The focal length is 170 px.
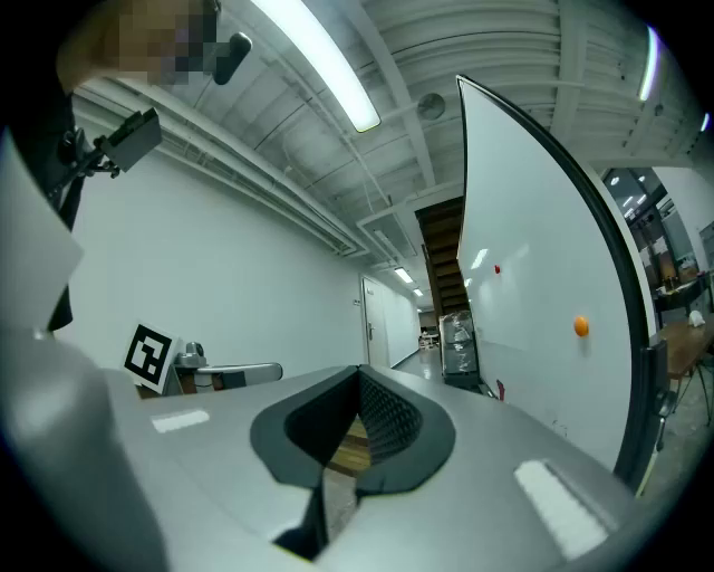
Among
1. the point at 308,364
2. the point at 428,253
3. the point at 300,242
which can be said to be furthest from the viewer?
the point at 428,253

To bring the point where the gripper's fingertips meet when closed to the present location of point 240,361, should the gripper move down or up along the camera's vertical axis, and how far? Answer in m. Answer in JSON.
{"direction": "down", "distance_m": 0.558}

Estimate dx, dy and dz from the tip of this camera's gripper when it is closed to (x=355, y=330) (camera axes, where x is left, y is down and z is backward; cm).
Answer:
(1.1, 68.6, -248.3)

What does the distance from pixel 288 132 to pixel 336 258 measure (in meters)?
1.77

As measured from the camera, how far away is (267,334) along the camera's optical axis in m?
1.36

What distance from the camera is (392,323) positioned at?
3.96 metres

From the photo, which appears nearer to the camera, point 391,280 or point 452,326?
point 452,326

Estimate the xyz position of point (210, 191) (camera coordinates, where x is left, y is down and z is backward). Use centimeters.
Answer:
(128.9, -80.7, -109.7)

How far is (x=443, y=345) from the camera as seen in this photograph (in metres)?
2.20

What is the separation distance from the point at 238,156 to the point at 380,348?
3.50m

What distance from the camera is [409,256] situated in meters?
3.14

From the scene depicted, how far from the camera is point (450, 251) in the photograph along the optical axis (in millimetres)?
2375

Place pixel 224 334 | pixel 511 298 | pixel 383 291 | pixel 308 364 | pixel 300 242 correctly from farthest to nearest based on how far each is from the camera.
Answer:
1. pixel 383 291
2. pixel 300 242
3. pixel 308 364
4. pixel 224 334
5. pixel 511 298

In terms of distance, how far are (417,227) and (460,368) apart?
6.735 feet

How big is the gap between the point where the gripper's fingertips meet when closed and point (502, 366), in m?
0.75

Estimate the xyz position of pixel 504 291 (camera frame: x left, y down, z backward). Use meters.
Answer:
(-0.464, 0.025, -0.427)

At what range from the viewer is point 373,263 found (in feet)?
11.38

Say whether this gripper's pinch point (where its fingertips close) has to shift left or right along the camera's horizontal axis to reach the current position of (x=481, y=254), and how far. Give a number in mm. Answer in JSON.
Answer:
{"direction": "right", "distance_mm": 515}

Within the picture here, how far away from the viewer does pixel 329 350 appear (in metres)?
1.99

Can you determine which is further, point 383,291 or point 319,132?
point 383,291

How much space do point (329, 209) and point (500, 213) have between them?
1.99 m

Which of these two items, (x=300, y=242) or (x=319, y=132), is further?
(x=300, y=242)

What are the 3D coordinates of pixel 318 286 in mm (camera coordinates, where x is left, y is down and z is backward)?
(482, 44, -2107)

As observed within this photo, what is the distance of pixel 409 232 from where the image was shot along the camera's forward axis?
7.822ft

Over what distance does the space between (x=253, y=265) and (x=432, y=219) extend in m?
2.21

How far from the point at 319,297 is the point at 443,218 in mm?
1963

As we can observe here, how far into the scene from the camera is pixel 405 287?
14.219 ft
